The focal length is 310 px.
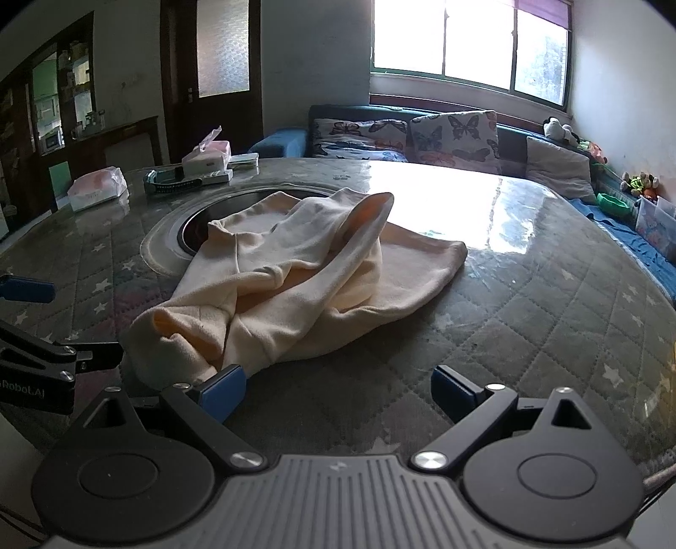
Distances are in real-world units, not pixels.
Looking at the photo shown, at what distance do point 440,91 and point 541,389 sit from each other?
2.898 meters

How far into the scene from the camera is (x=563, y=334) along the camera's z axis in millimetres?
227

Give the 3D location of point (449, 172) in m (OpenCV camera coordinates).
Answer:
(0.247, -0.271, 0.633)

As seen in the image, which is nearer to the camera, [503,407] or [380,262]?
[503,407]

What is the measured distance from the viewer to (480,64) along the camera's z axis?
7.105 ft

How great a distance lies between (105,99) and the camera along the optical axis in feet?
5.965

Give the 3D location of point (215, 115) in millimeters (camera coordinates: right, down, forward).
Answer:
(-1054, -1512, 2201)

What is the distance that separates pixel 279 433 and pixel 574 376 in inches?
8.72

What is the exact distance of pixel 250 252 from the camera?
0.305 m

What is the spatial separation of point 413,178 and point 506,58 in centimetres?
294.6

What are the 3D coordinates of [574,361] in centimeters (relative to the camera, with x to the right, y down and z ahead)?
(19.5, 5.7, 20.1)

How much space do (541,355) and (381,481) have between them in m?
0.222

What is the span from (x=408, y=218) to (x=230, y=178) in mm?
358

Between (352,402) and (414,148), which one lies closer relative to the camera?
(352,402)

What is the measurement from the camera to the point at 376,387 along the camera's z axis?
0.194 meters

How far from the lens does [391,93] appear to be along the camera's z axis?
91.60 inches

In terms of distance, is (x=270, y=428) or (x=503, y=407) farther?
(x=270, y=428)

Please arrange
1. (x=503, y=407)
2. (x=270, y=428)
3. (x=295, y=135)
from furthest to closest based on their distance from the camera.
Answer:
1. (x=295, y=135)
2. (x=270, y=428)
3. (x=503, y=407)

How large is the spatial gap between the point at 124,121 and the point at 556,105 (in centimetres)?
415.7

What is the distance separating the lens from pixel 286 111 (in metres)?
2.001

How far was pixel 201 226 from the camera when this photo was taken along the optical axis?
15.70 inches

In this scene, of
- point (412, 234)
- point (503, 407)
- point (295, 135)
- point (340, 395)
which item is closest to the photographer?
point (503, 407)

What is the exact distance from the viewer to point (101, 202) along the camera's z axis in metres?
0.505
